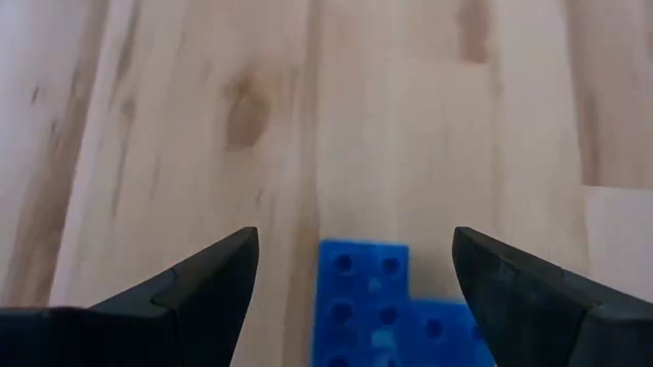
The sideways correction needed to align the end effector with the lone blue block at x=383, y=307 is 0.009 m to the right.
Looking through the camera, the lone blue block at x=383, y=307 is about 0.116 m away.
